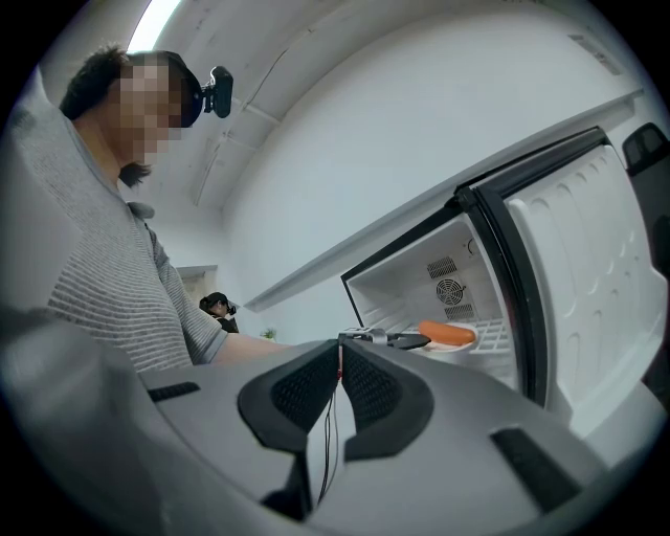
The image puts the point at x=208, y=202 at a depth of 1.940 m.
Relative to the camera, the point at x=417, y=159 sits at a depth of 0.739 m.
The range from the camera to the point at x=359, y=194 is 0.939 m.
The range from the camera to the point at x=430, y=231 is 0.227 m.
